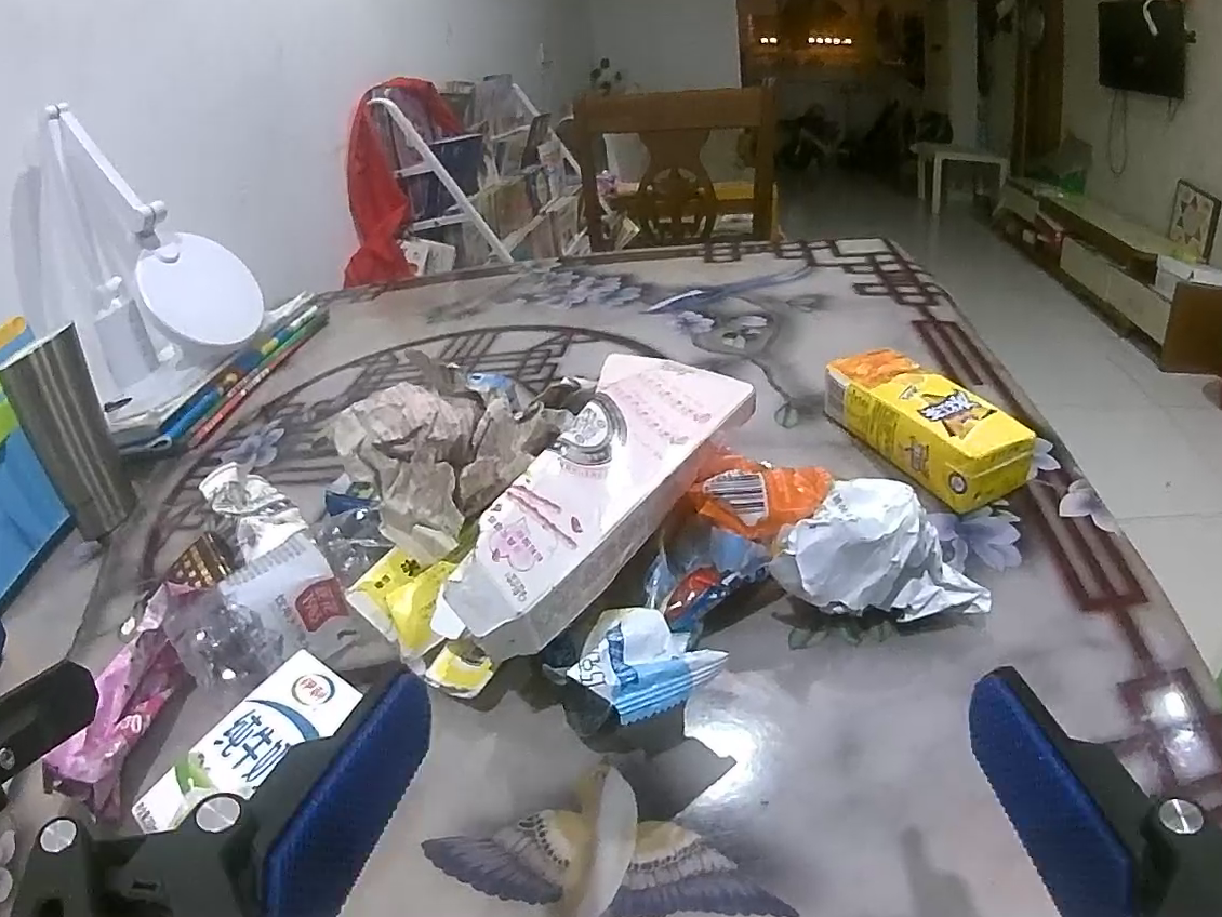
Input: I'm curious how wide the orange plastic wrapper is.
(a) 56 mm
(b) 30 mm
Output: b
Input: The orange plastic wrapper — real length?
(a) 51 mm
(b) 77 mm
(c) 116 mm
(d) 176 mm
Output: a
